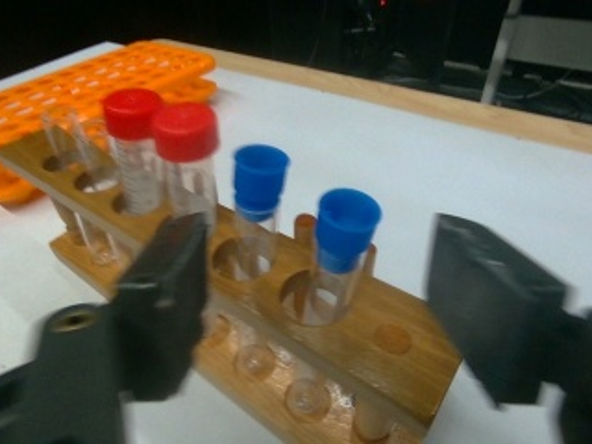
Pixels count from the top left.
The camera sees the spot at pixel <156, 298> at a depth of 6.7 cm.
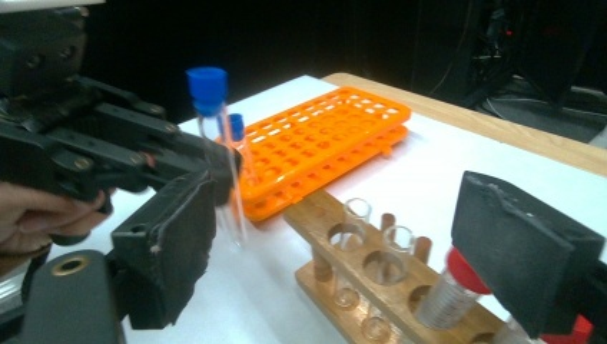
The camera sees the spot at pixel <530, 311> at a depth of 6.6 cm.
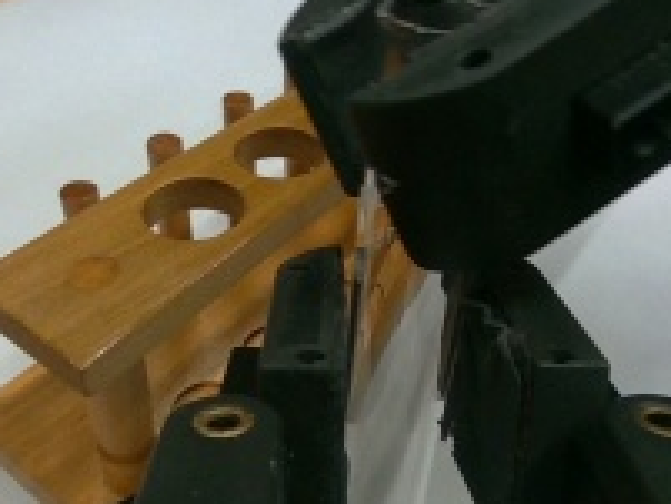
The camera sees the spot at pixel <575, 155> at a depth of 7.5 cm.
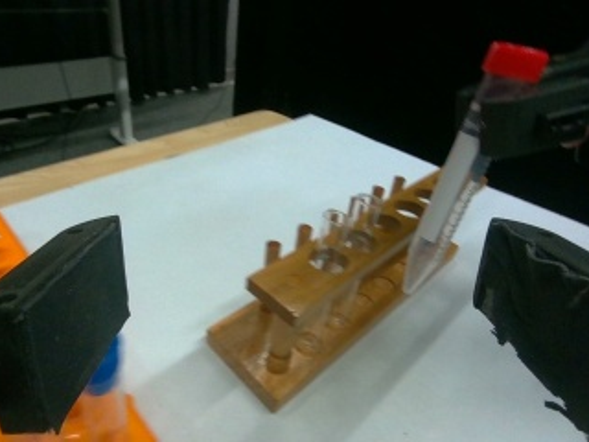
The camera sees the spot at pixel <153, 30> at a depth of 214.2 cm.
